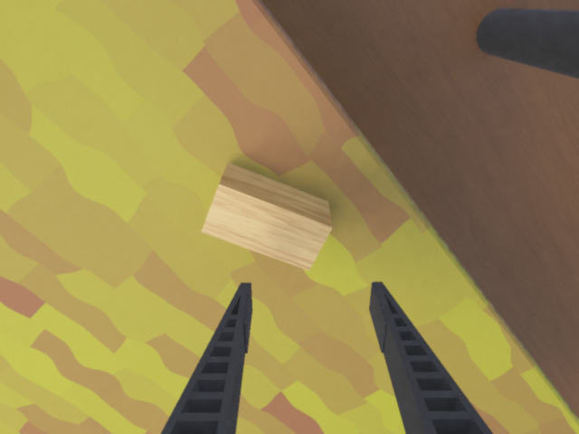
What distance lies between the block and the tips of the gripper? 1.9 inches
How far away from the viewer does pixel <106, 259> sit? 10.1 inches
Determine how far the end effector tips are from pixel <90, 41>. 6.3 inches
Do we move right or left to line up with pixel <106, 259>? left
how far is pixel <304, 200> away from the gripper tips 2.4 inches
